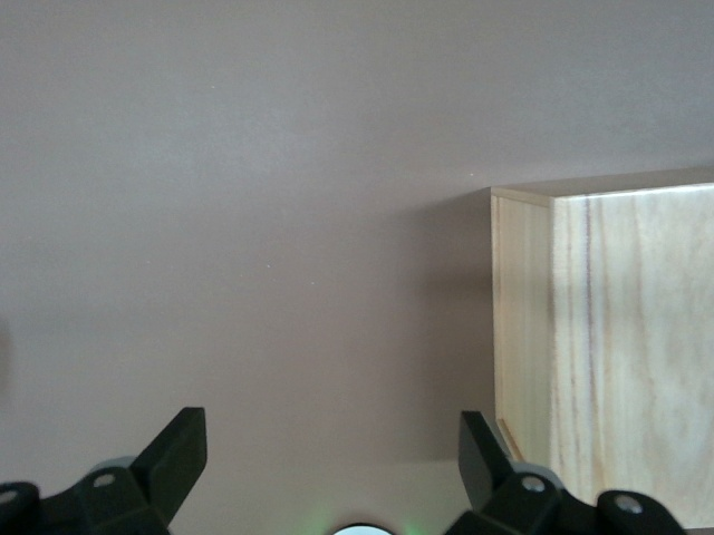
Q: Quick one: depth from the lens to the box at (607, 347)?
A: About 38.6 centimetres.
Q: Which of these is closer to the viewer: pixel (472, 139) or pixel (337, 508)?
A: Pixel (472, 139).
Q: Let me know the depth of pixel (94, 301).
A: About 62.6 centimetres.
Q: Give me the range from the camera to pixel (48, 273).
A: About 61.9 centimetres.
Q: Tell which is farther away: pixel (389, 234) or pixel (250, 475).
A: Pixel (250, 475).
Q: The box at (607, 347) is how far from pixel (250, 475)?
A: About 55.6 centimetres.
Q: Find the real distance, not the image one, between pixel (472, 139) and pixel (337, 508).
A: About 59.4 centimetres.
